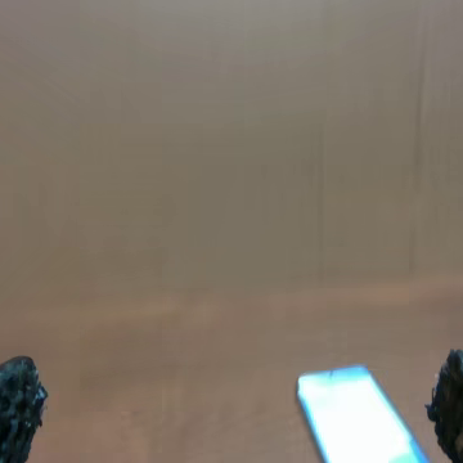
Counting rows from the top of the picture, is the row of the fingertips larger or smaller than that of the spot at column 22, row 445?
smaller
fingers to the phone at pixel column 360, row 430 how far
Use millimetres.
308
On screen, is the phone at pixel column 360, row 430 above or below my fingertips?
below
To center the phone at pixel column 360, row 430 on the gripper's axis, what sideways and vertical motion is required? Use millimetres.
98 right and 234 down
